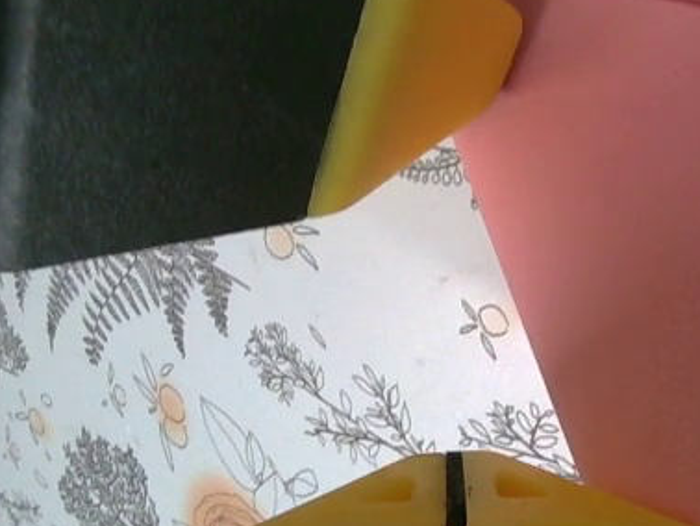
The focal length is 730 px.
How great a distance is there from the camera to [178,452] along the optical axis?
0.662 ft

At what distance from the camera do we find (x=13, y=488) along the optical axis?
282 millimetres

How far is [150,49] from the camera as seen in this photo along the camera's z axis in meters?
0.070

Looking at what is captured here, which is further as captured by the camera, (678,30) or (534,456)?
(534,456)

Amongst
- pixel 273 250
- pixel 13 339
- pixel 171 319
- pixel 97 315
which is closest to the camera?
pixel 273 250

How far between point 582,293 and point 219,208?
5.7 centimetres

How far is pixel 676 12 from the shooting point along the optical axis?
0.293 ft

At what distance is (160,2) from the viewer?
6.7cm

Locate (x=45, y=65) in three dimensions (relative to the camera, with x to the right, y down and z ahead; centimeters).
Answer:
(-2.8, -1.8, 6.9)

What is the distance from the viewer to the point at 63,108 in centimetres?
7.2

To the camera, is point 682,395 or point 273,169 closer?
point 273,169

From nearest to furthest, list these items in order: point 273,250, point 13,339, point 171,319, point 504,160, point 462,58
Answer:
1. point 462,58
2. point 504,160
3. point 273,250
4. point 171,319
5. point 13,339

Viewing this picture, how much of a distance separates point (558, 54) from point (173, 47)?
0.058m

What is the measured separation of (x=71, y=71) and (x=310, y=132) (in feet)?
0.078

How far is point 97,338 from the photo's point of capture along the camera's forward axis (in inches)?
8.49

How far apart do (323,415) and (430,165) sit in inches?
2.51

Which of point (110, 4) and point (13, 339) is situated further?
point (13, 339)

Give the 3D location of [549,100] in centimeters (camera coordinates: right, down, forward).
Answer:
(3.0, -2.4, 10.5)

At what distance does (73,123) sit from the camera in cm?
7.3

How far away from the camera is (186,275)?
180mm

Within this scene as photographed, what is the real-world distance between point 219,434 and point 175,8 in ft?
0.450

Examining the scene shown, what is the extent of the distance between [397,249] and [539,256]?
3.1cm

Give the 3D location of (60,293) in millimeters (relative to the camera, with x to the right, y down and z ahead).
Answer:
(-83, 8, 223)
